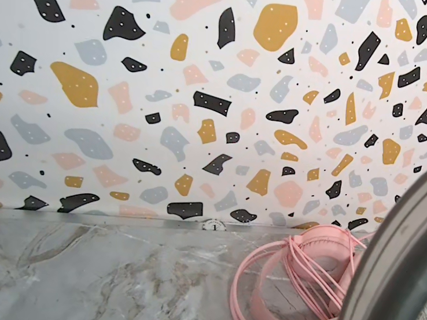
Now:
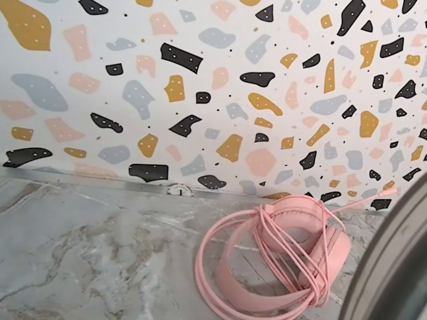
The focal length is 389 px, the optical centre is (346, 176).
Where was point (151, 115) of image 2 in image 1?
[186, 156]
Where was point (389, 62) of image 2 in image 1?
[407, 91]
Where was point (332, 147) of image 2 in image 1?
[357, 175]
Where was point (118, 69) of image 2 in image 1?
[156, 118]
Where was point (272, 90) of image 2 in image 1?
[296, 126]
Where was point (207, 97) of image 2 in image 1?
[236, 137]
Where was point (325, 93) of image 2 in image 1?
[347, 125]
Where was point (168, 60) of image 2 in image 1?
[200, 106]
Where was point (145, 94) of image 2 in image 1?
[180, 138]
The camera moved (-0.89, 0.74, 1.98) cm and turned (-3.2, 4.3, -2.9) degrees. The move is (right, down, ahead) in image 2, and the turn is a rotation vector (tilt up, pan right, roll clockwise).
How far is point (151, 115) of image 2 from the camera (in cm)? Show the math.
Match in image 1: (186, 156)
Lens distortion: small
Without the rotation = (186, 156) rotated by (3.2, -4.3, 2.9) degrees = (152, 124)
Disparity in y = 124 - 115 = 9 px, too small to triangulate
Depth by eye ≈ 55.6 cm
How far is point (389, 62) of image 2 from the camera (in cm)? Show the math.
Match in image 1: (407, 91)
Lens distortion: small, but non-square pixels can throw off triangulation
Depth by eye ≈ 65.7 cm
